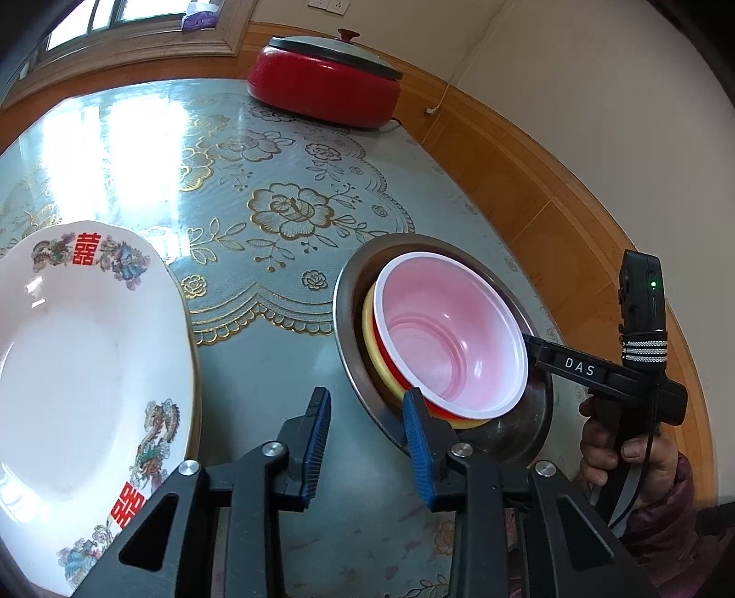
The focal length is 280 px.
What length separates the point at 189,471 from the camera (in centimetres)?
6.0

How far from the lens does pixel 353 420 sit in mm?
172

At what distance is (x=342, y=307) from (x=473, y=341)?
108 millimetres

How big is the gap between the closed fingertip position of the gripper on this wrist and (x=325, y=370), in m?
0.06

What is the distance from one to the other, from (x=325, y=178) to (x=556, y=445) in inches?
15.89

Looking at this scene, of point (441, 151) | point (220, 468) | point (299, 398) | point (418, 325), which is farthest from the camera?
point (441, 151)

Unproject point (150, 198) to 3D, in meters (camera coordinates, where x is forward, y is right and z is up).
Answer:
(0.193, -0.206, 0.117)

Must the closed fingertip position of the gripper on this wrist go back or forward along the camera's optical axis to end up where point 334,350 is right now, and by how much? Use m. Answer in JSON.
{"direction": "forward", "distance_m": 0.063}

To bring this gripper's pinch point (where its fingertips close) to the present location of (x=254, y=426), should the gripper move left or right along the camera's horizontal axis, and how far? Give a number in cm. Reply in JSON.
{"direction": "left", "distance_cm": 6.4}

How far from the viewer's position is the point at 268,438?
0.476ft

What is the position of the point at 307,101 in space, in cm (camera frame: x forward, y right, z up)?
(37.7, -10.3, 38.4)

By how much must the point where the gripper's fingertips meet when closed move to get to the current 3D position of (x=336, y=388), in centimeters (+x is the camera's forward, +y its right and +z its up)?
(4.9, -1.9, -0.9)

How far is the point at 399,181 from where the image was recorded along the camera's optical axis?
1.271 feet

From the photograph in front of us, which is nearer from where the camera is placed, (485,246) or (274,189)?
(274,189)

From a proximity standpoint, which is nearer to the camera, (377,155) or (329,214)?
(329,214)

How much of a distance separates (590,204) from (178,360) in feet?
3.87

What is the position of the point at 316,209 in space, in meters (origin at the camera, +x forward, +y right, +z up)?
(0.271, -0.051, 0.115)

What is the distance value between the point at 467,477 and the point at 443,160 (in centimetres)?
161.9

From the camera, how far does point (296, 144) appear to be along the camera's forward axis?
34.0 cm

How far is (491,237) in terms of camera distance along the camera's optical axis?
1.359ft

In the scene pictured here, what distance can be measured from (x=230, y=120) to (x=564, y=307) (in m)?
1.14

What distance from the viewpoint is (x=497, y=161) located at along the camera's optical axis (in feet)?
3.43

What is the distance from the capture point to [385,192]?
0.35m

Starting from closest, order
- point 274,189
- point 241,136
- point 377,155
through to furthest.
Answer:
point 274,189, point 241,136, point 377,155

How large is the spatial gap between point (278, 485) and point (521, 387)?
0.473 ft

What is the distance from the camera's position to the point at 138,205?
7.19 inches
